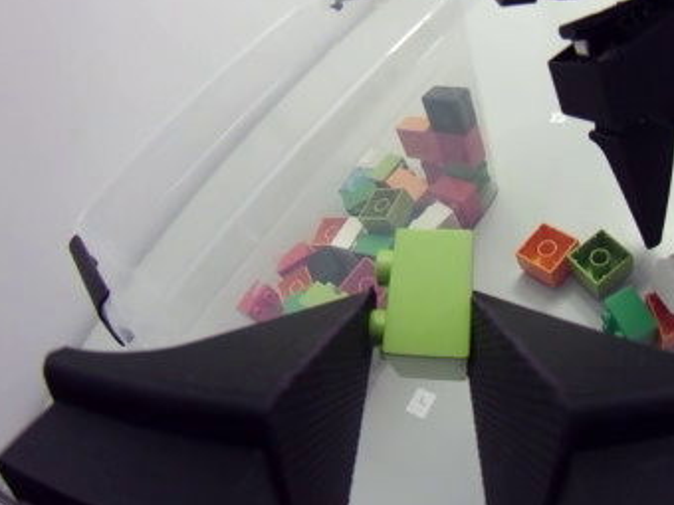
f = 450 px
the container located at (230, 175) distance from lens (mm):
354
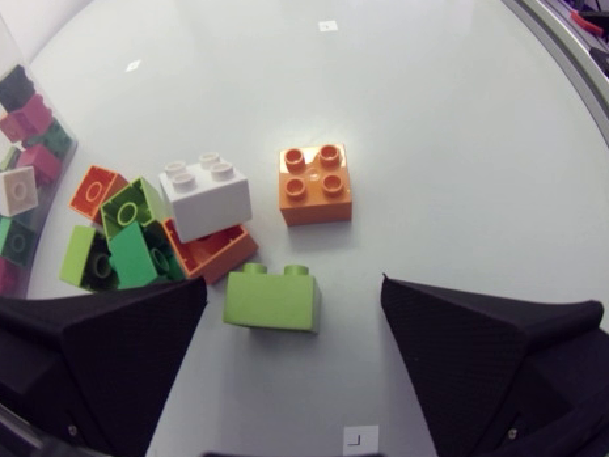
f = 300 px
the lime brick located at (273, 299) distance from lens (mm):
100
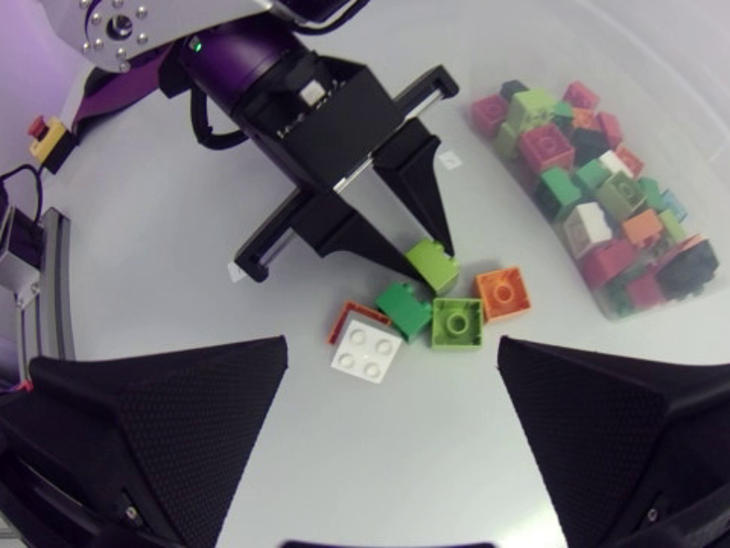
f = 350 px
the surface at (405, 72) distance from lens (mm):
333
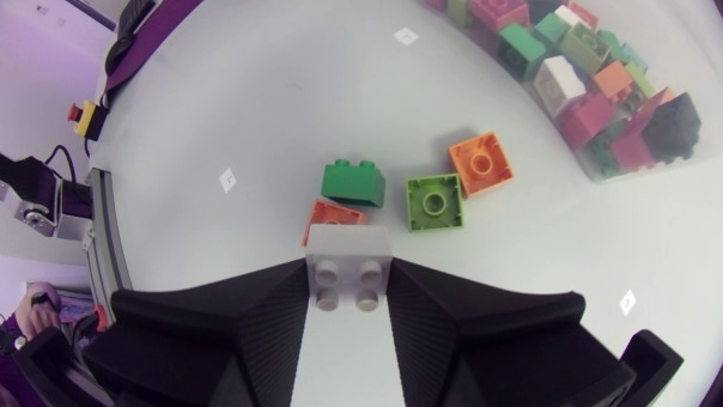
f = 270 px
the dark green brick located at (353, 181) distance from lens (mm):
155
